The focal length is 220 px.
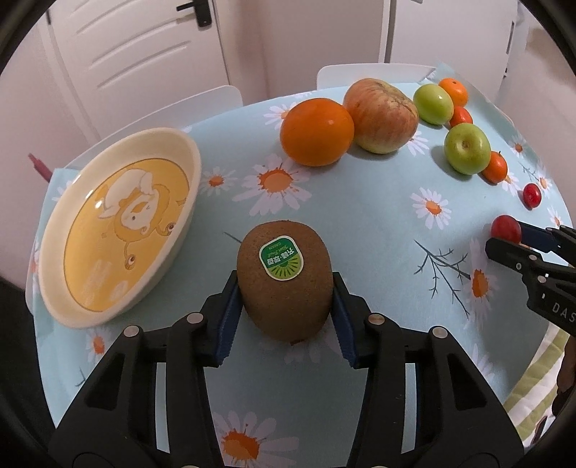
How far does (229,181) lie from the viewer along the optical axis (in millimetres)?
178

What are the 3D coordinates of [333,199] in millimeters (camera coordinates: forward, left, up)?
(161, -34, 15)

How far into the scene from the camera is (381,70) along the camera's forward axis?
261mm

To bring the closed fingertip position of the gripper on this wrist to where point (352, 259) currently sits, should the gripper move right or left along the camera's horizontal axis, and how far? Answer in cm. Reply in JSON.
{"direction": "right", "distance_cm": 4.2}

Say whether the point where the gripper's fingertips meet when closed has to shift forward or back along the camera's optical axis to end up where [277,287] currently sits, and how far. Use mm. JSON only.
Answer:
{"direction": "back", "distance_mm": 42}

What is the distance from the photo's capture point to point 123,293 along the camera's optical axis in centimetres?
12.0

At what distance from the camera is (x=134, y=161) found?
19.5cm

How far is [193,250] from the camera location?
145 millimetres

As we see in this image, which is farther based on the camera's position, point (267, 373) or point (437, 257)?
point (437, 257)

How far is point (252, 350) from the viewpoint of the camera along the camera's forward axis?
0.11m

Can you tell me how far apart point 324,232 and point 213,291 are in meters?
0.08

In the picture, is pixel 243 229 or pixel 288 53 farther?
pixel 288 53

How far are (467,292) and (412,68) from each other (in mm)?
362

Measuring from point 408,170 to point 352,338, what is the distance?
0.16m

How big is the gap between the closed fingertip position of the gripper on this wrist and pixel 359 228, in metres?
0.06

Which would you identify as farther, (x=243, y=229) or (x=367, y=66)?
(x=367, y=66)

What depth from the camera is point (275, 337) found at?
0.10 meters

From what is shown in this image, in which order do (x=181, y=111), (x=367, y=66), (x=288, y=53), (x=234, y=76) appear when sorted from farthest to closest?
(x=234, y=76) > (x=288, y=53) > (x=367, y=66) > (x=181, y=111)

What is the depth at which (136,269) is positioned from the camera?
130 millimetres

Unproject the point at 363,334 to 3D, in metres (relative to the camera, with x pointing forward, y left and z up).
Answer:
(0.069, -0.027, -0.041)

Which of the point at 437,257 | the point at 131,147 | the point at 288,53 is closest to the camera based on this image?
the point at 437,257

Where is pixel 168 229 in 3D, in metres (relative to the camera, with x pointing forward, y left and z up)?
(0.148, 0.088, -0.007)

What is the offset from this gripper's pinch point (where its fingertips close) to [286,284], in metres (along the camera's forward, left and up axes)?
(-0.041, 0.000, 0.008)

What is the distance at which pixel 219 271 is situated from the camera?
135 mm

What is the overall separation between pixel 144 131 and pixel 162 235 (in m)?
0.12

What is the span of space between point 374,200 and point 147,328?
0.611 feet
